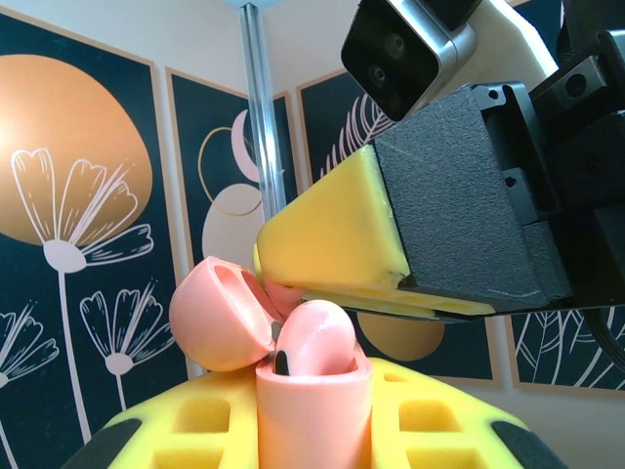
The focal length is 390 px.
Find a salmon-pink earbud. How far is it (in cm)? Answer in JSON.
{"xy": [315, 346], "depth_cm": 7.2}
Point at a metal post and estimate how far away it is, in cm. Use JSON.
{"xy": [257, 67], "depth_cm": 86.7}
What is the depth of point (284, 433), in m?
0.064
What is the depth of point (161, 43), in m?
0.687
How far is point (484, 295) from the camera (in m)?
0.086
